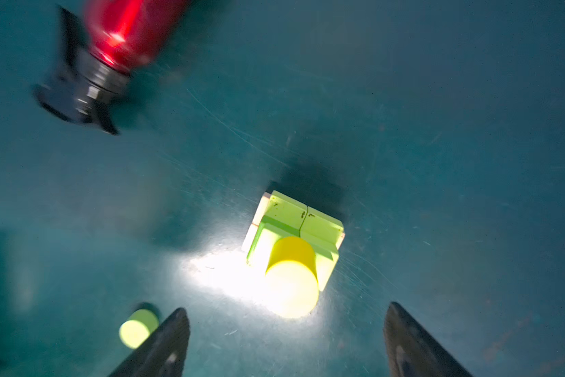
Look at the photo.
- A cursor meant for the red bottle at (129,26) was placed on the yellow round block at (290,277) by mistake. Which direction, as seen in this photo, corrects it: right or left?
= left
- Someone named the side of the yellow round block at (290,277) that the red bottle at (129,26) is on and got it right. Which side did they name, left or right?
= left
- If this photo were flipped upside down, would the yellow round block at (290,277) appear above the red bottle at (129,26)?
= yes
